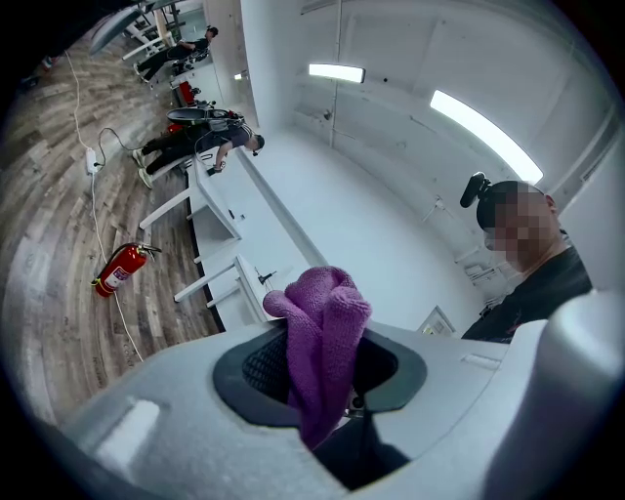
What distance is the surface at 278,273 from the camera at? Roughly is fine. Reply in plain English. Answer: The camera is separated from the surface at 278,273 by 1.6 m.
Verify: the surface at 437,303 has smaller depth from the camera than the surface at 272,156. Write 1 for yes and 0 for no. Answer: 1
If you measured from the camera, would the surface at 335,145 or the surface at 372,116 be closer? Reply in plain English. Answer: In this photo, of the surface at 335,145 and the surface at 372,116, the one closer to the camera is the surface at 372,116.
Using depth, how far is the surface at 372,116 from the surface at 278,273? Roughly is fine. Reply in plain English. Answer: As the crow flies, the surface at 372,116 to the surface at 278,273 is 2.6 m.
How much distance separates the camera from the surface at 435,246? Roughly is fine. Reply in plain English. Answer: From the lens, the surface at 435,246 is about 1.7 m away.
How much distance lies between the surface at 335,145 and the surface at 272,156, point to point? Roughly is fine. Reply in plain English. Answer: As the crow flies, the surface at 335,145 to the surface at 272,156 is 1.2 m.
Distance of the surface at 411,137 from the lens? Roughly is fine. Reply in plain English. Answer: In this image, the depth of the surface at 411,137 is roughly 1.5 m.
